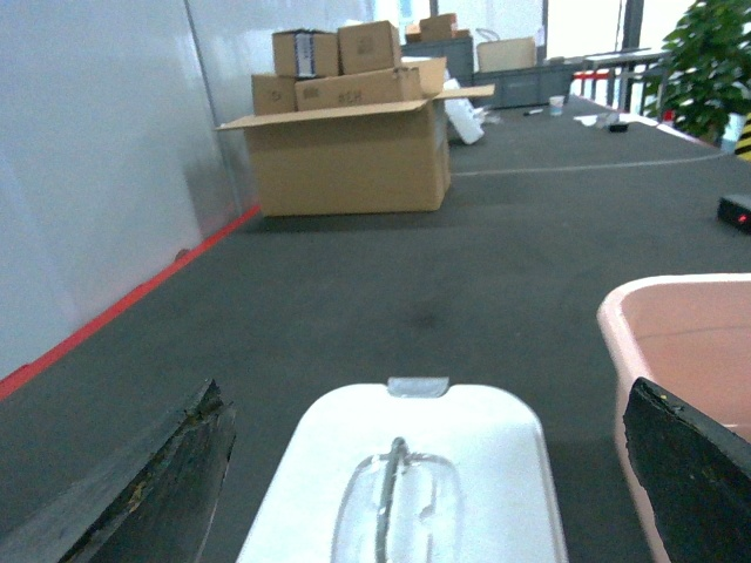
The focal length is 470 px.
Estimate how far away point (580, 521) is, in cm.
36.4
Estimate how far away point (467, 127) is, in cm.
186.0
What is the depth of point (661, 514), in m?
0.090
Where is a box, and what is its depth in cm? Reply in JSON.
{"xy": [369, 46], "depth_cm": 105.2}
